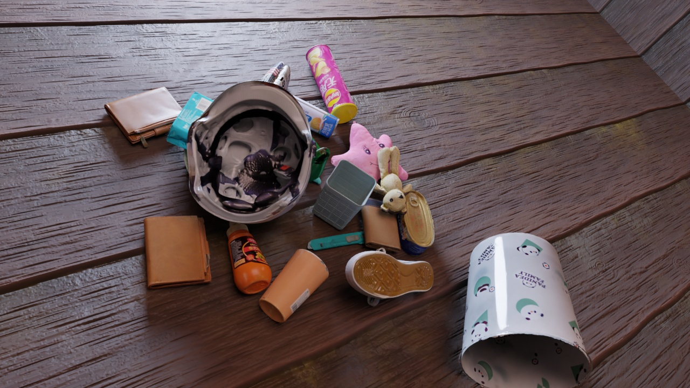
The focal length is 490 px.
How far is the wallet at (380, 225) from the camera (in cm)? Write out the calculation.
Opposite edges: (380, 200), (386, 250)
Actual size parallel to the image plane ≈ 11.0 cm
Apparent size = √((386 − 380)² + (250 − 200)²) = 50 px
Depth = focal length × actual size ÷ apparent size = 490 × 11.0 ÷ 50 = 107.8 cm
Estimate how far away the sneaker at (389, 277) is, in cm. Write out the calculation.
Opposite edges: (350, 285), (428, 262)
Actual size parallel to the image plane ≈ 16.1 cm
Apparent size = √((428 − 350)² + (285 − 262)²) = 81 px
Depth = focal length × actual size ÷ apparent size = 490 × 16.1 ÷ 81 = 97.4 cm
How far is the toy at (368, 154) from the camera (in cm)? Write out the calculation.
Opposite edges: (333, 155), (405, 180)
Actual size parallel to the image plane ≈ 17.6 cm
Apparent size = √((405 − 333)² + (180 − 155)²) = 76 px
Depth = focal length × actual size ÷ apparent size = 490 × 17.6 ÷ 76 = 113.5 cm
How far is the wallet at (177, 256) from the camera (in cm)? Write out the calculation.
Opposite edges: (177, 215), (177, 285)
Actual size parallel to the image plane ≈ 12.4 cm
Apparent size = 285 − 215 = 70 px
Depth = focal length × actual size ÷ apparent size = 490 × 12.4 ÷ 70 = 86.8 cm
